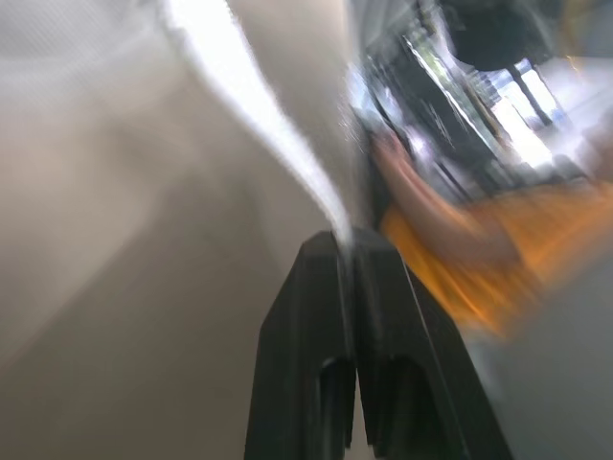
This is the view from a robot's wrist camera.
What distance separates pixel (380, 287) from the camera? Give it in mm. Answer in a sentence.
In this image, the depth of pixel (380, 287) is roughly 68 mm.
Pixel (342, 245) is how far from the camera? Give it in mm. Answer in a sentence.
Seen from the camera, pixel (342, 245) lies at a depth of 77 mm.
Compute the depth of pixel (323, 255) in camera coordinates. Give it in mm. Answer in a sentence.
From the look of it, pixel (323, 255) is 73 mm from the camera.
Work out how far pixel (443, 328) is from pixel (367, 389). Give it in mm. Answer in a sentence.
The distance from pixel (443, 328) to pixel (367, 389) is 16 mm.
